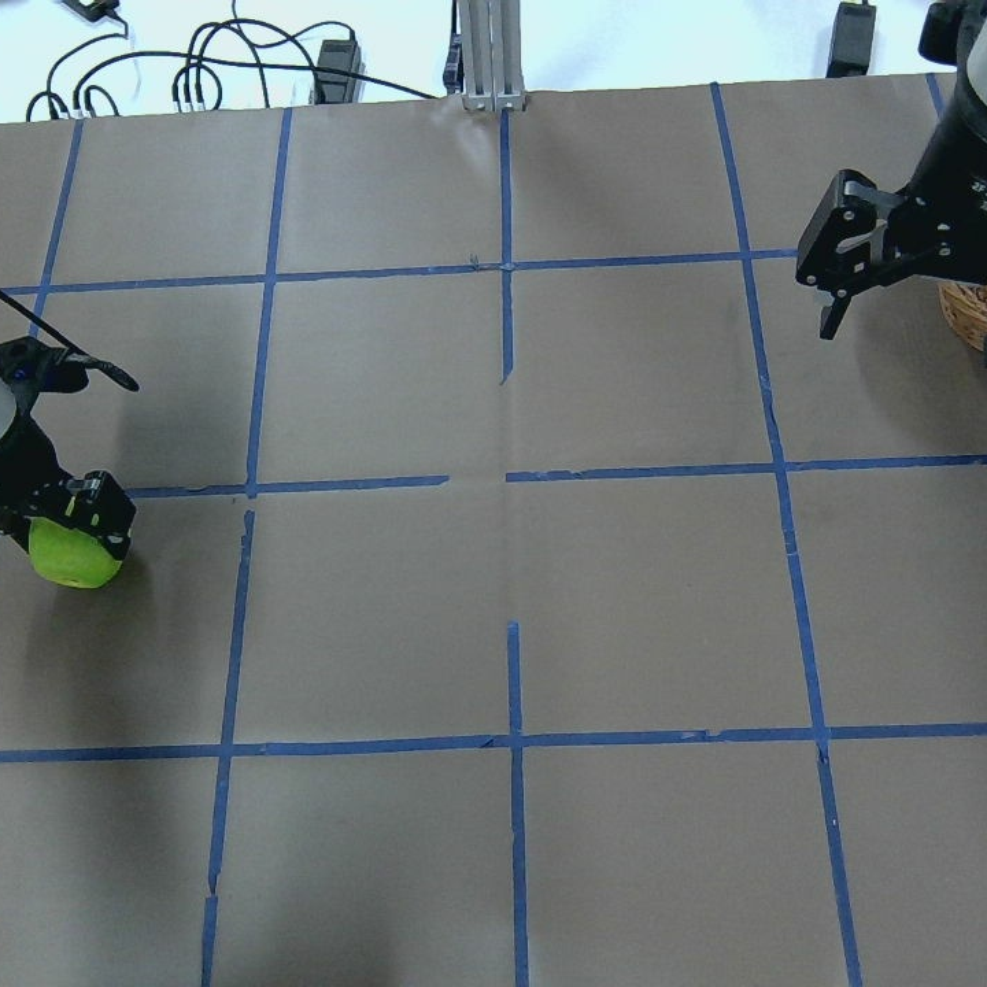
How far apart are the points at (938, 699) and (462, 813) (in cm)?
39.6
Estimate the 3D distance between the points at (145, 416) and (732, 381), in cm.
56.8
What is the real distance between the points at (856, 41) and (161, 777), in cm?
111.6
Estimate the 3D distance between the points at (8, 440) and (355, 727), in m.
0.35
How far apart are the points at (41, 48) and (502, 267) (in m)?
0.76
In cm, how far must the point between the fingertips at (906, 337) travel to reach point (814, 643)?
33.4
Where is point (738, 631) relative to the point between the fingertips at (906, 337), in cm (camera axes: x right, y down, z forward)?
-3.0, 20.7, 26.1
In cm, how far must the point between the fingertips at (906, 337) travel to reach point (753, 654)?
33.5
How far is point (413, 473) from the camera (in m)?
0.89
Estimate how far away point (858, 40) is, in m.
1.16
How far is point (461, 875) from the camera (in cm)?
74.5
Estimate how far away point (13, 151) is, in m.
1.09
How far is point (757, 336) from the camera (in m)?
0.94
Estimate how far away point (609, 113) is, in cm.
105.2
